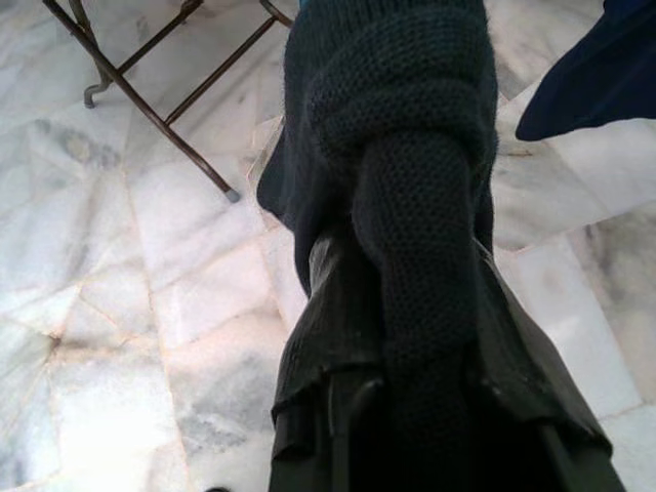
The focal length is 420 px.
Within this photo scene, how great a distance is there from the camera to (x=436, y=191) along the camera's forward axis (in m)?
0.05

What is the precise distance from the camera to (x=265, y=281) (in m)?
0.82

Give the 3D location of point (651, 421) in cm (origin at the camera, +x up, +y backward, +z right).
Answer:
(-27.9, -64.0, 50.6)

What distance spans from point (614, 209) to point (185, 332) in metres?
0.87

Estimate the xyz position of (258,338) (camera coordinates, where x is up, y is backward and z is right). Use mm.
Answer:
(-179, -771, -130)

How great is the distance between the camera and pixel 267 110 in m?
1.00

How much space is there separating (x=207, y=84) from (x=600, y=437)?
95.9 centimetres

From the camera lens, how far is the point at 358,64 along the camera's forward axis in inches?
2.23

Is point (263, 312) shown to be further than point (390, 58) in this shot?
Yes

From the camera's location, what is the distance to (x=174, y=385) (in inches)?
29.65

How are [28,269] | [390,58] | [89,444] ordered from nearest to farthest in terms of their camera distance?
[390,58] < [89,444] < [28,269]

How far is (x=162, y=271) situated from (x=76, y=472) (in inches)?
14.95

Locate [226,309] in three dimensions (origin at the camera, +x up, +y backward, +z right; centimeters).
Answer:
(-12.9, -80.4, -20.0)

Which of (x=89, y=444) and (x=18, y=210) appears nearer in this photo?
(x=89, y=444)

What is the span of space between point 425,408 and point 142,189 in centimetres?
100.9

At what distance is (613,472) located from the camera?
0.205 ft

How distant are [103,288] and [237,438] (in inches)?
16.66

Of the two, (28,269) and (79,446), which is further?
(28,269)

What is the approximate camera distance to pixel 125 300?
83.7 centimetres

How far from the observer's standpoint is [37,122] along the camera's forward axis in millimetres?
1097

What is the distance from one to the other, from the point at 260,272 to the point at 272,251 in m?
0.05

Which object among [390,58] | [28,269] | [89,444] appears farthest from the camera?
[28,269]

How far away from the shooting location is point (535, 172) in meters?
0.84
